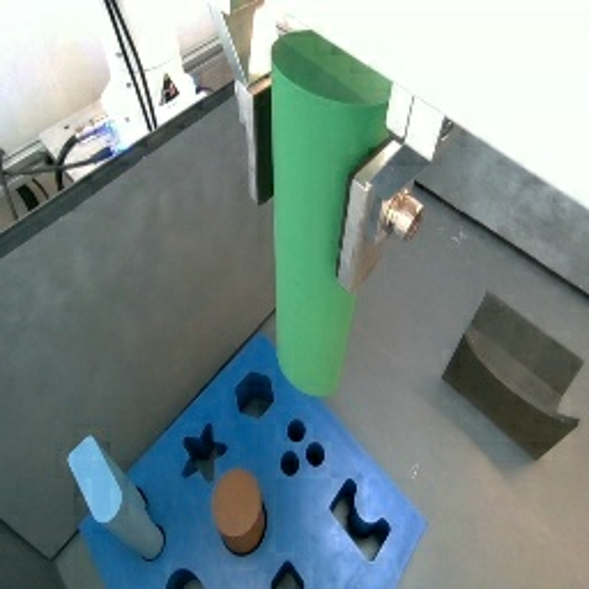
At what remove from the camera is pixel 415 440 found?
1.368 ft

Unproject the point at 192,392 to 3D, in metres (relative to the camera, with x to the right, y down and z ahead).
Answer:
(-0.115, 0.086, 0.433)

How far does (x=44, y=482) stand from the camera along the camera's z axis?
0.352m

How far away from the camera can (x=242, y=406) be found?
429mm

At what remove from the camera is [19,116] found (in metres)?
0.757

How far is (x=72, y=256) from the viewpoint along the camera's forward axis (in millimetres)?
367

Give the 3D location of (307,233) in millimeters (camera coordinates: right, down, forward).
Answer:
(8, -20, 153)

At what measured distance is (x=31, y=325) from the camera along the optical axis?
347mm

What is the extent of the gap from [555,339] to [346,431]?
0.325 metres

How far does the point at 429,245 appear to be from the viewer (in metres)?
0.563

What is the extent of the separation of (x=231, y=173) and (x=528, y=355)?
0.414 metres

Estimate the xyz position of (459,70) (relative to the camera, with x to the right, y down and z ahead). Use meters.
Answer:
(0.035, -0.035, 0.072)

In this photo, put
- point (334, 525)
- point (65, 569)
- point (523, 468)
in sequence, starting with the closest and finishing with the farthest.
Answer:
point (334, 525) < point (65, 569) < point (523, 468)

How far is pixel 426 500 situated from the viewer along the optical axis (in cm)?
38.6

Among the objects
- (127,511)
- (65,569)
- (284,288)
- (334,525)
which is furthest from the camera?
(65,569)

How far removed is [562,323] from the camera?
19.32 inches

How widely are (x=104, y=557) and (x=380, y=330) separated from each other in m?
0.365

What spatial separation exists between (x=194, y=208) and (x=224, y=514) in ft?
0.875

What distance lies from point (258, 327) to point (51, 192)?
2.037 feet

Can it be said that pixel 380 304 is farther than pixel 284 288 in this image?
Yes

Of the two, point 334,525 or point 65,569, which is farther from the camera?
point 65,569

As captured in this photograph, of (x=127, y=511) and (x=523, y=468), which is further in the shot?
(x=523, y=468)

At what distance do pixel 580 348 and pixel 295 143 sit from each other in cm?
52.4
